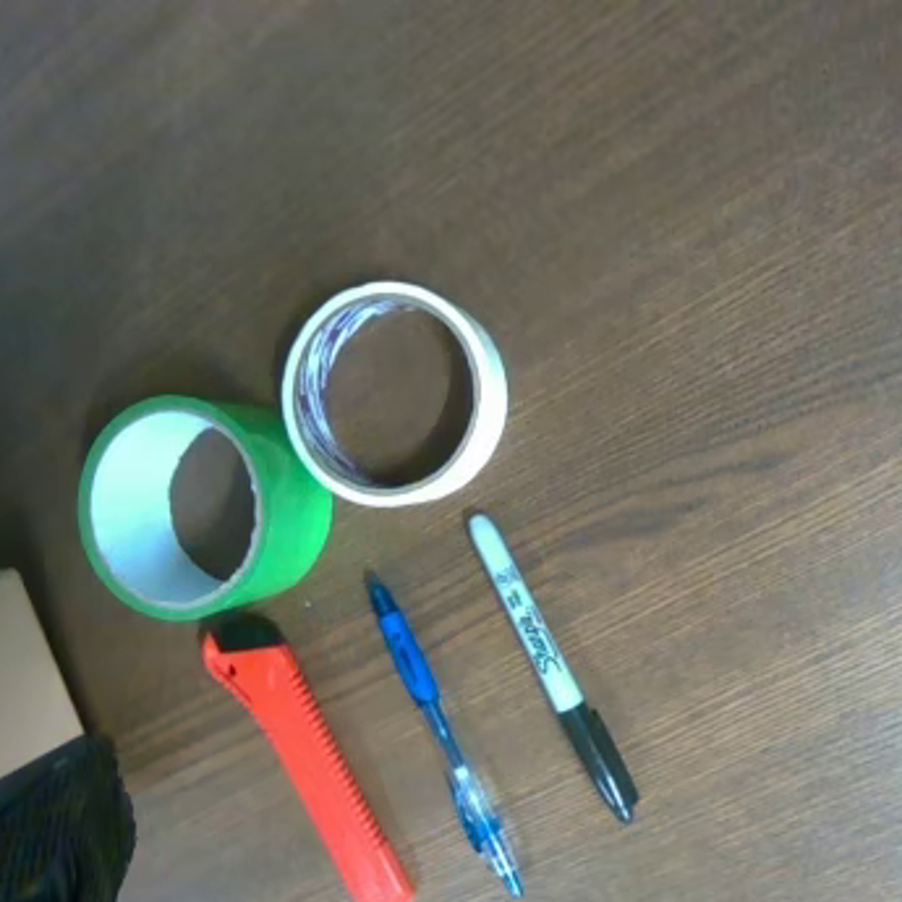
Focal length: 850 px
<question>Taking the top-left corner as the origin, which would have the minimum y pixel coordinate, the white tape roll located at (380, 299) or the green tape roll located at (147, 571)?</question>
<answer>The white tape roll.</answer>
<question>If the image were flipped left-to-right, on which side of the green tape roll located at (147, 571) would the white tape roll located at (380, 299) be, right or left?</question>
<answer>Left.</answer>
<question>Is it untrue that the green tape roll located at (147, 571) is not right of the white tape roll located at (380, 299)?</question>
<answer>No.</answer>
